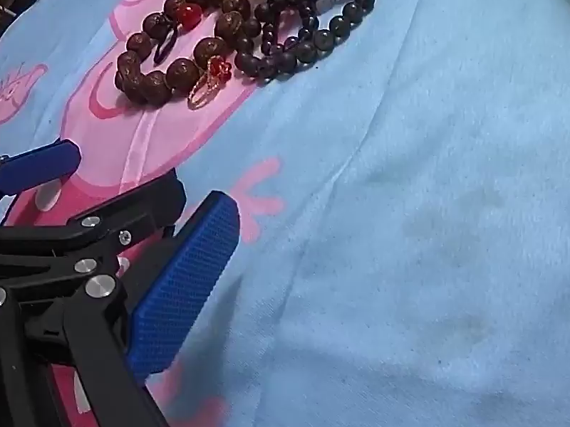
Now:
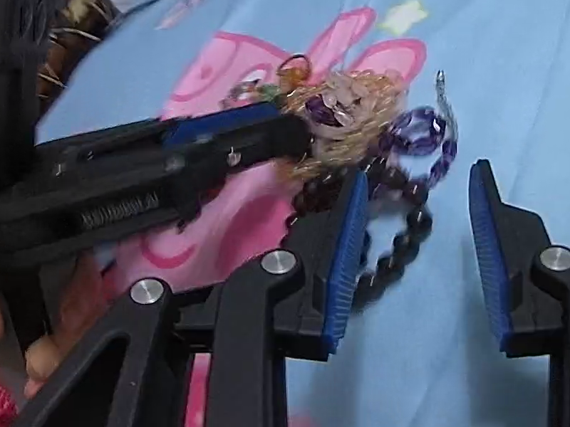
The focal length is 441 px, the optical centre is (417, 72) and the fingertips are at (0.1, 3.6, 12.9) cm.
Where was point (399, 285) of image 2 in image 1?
[348, 41]
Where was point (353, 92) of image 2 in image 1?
out of view
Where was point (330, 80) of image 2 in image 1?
out of view
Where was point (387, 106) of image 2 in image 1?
out of view
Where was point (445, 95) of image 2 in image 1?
out of view
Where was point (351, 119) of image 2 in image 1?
out of view
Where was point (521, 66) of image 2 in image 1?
out of view
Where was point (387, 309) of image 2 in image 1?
[337, 59]
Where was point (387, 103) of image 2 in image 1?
out of view
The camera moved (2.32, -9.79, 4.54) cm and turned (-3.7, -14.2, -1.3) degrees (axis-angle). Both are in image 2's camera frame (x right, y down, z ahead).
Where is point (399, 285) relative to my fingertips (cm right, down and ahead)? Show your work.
In image 1: (348, 41)
Lens distortion: significant, but it mostly cancels in the depth
Corrected for the turn = (348, 41) rotated by (3.7, 14.2, 1.3) degrees = (459, 12)
Disparity in y = 12 − 285 = -273 px
Pixels from centre = 12 − 72 = -60 px
Depth = (focal length × move down − pixels from centre × move ahead) / disparity = (441 × (-9.79) − (-60) × 4.54) / (-273) = (-4317.39 − (-272.4)) / (-273) = -4044.99 / (-273) = 14.8 cm
Right of the camera ≈ -0.7 cm
Down from the camera ≈ 7.8 cm
From the fingertips = (right, down, depth) − fingertips = (-0.7, 7.8, 14.8) − (0.1, 3.6, 12.9) = (-0.8, 4.2, 1.9) cm
Between the fingers? no
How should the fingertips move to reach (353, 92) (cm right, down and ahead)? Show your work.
In image 1: out of view, so can't triangulate
Estimated depth ≈ 19.1 cm
Right of the camera = (x − centre x) × depth / focal length = (353 − 417) × 19.1 / 441 = -2.8 cm
Down from the camera = (y − centre y) × depth / focal length = (92 − 72) × 19.1 / 441 = 0.9 cm
From the fingertips = (right, down, depth) − fingertips = (-2.8, 0.9, 19.1) − (0.1, 3.6, 12.9) = (-2.9, -2.7, 6.2) cm
Between the fingers? no
